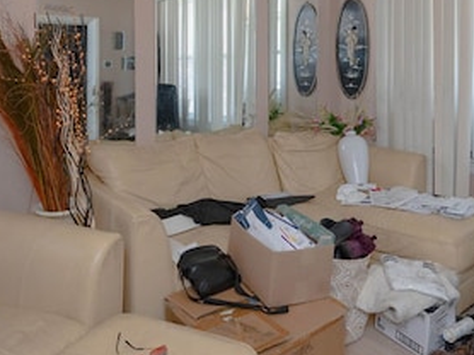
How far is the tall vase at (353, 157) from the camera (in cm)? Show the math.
Edge pixels: (351, 130), (356, 185)
Physical size ≈ 38.8 cm
Apparent size = √((356 − 351)² + (185 − 130)²) = 55 px
Focal length ≈ 520 px
Distance = focal length × physical size ÷ apparent size = 520 × 38.8 ÷ 55 = 366.8 cm
